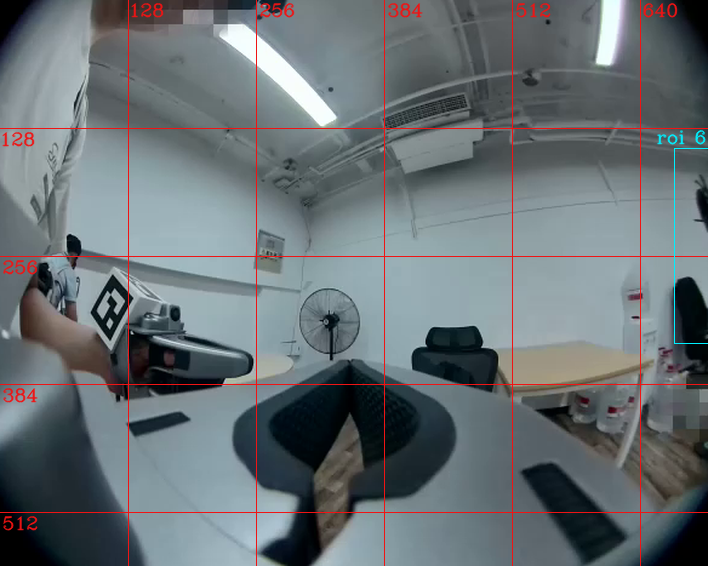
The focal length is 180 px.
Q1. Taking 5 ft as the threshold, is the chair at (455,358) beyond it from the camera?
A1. Nope

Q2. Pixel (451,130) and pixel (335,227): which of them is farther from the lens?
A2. Pixel (335,227)

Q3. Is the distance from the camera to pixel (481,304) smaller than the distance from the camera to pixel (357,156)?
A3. Yep

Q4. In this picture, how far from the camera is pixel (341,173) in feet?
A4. 8.6 ft

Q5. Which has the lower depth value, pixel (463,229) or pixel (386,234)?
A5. Pixel (463,229)

